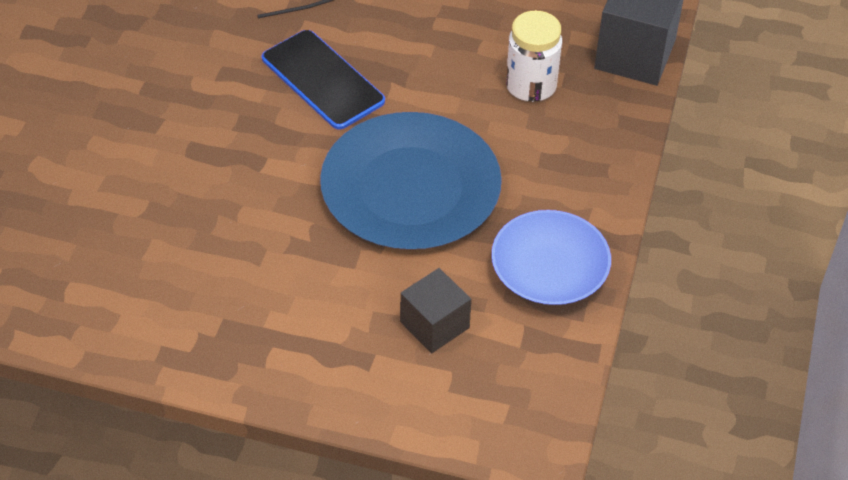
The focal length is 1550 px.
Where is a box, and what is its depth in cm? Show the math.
Location: (637, 38)
Endpoints: (600, 29), (673, 43)
Apparent span = √((673 − 600)² + (43 − 29)²) = 74 px
Real span ≈ 8.9 cm
Distance from the camera = focal length × real span ÷ apparent span = 1550 × 8.9 ÷ 74 = 186.4 cm
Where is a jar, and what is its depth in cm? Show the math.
Location: (534, 56)
Endpoints: (530, 100), (538, 11)
Apparent span = √((538 − 530)² + (100 − 11)²) = 89 px
Real span ≈ 10.5 cm
Distance from the camera = focal length × real span ÷ apparent span = 1550 × 10.5 ÷ 89 = 182.9 cm
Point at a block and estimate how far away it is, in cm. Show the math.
Location: (435, 310)
Endpoints: (416, 282), (454, 337)
Apparent span = √((454 − 416)² + (337 − 282)²) = 67 px
Real span ≈ 7.0 cm
Distance from the camera = focal length × real span ÷ apparent span = 1550 × 7.0 ÷ 67 = 161.9 cm
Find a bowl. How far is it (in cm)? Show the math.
Location: (551, 257)
Endpoints: (492, 257), (610, 257)
Apparent span = 610 − 492 = 118 px
Real span ≈ 12.5 cm
Distance from the camera = focal length × real span ÷ apparent span = 1550 × 12.5 ÷ 118 = 164.2 cm
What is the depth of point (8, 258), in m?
1.660
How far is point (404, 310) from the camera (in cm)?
159.1
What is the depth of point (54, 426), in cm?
247.3
